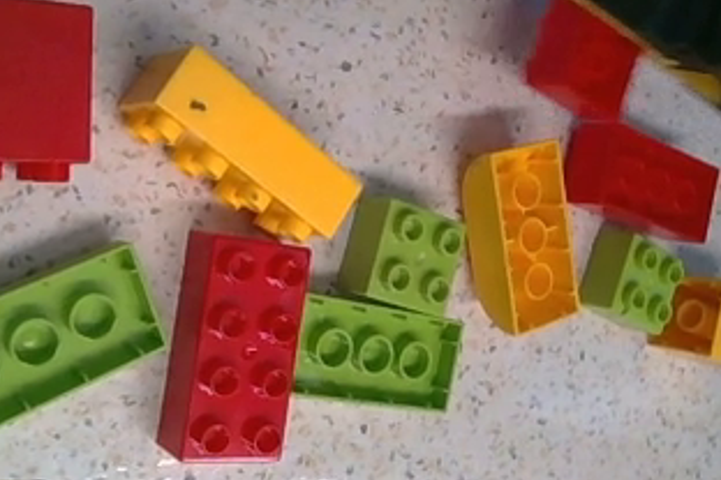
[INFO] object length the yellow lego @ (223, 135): 7 centimetres
